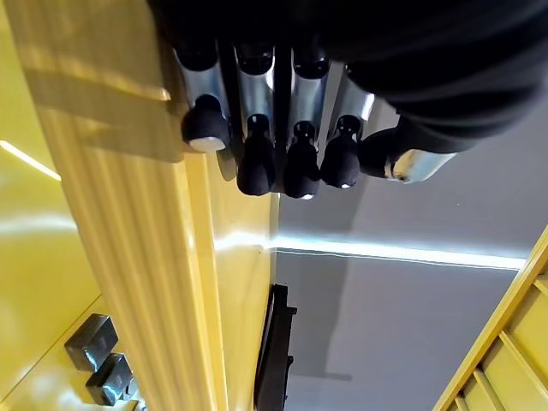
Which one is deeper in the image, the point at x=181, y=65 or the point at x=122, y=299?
The point at x=122, y=299

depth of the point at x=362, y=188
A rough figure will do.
79 cm

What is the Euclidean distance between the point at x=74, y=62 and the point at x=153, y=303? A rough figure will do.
9 cm

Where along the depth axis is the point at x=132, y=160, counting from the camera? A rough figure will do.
9 cm

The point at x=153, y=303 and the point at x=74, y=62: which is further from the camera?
The point at x=153, y=303

